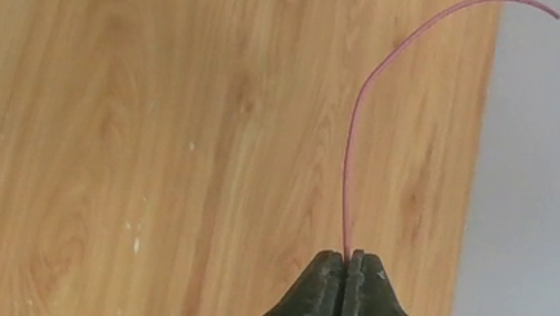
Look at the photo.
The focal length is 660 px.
the spot at x=519, y=281 depth ... 73.2 centimetres
the spot at x=70, y=48 depth ... 35.0 centimetres
the spot at x=272, y=119 depth ... 48.1 centimetres
the spot at x=287, y=10 depth ... 48.5 centimetres
the spot at x=59, y=272 depth ... 35.2 centimetres
the spot at x=50, y=168 depth ... 34.5 centimetres
the spot at x=553, y=22 depth value ... 78.7 centimetres
the spot at x=272, y=119 distance from the spot at x=553, y=22 ... 47.9 centimetres
